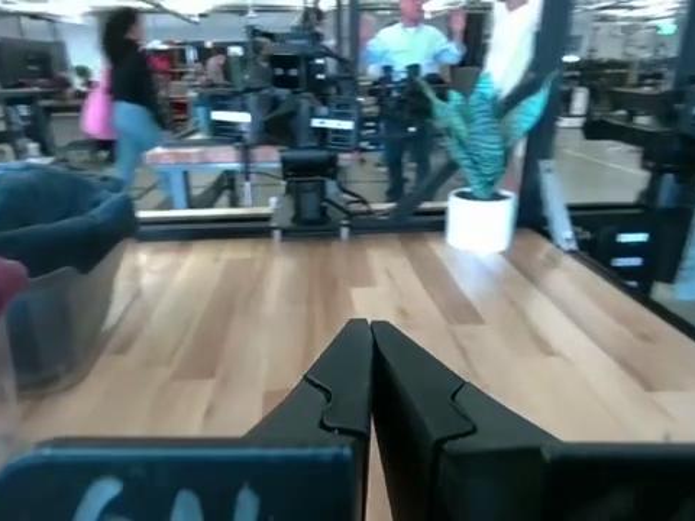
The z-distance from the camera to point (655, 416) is 35.9 centimetres.
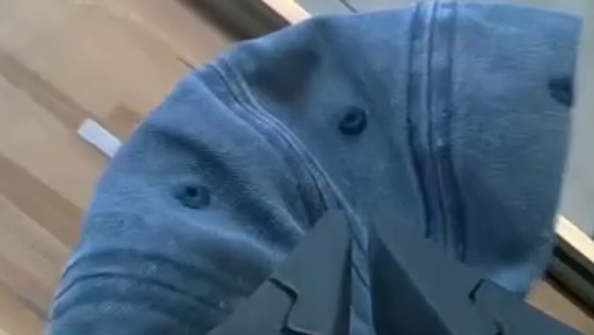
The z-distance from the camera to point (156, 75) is 29.8 centimetres.
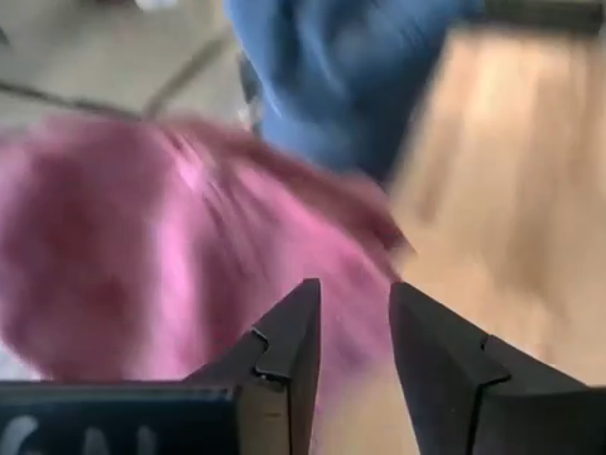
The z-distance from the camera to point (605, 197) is 33.1 centimetres.
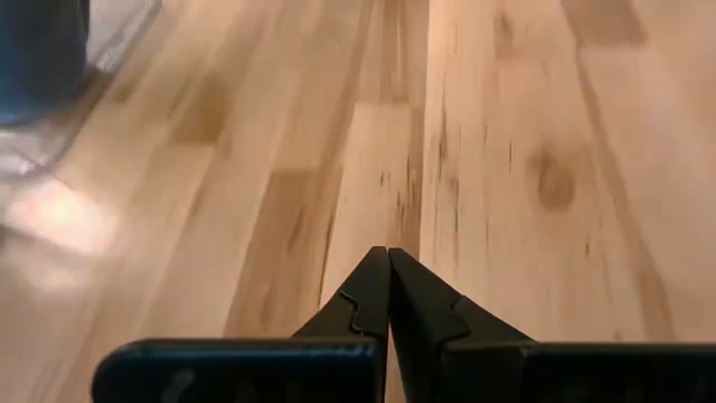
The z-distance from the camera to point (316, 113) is 23.8 centimetres.
